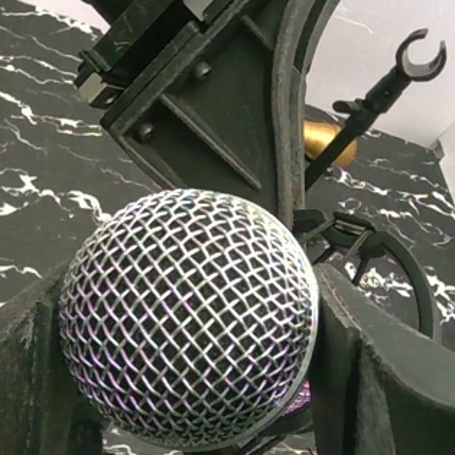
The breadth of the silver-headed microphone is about 0.05 meters.
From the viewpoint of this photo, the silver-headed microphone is 0.11 meters away.
